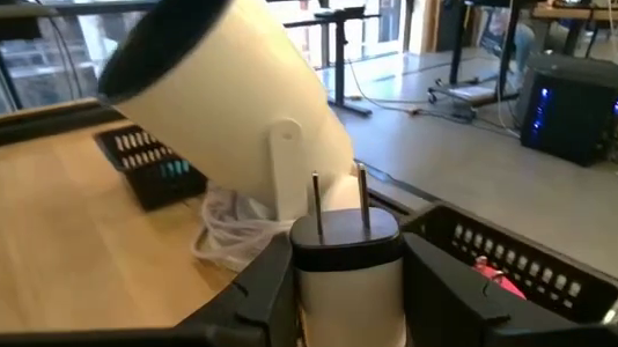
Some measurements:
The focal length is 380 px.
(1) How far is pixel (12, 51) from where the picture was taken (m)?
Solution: 2.807 metres
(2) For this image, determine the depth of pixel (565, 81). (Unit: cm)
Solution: 214.2 centimetres
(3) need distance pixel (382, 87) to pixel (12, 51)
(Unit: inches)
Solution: 118.5 inches
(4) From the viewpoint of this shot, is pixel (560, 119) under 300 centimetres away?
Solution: yes
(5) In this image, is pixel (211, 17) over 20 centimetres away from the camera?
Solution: yes
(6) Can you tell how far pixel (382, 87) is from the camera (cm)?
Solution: 361.2 centimetres
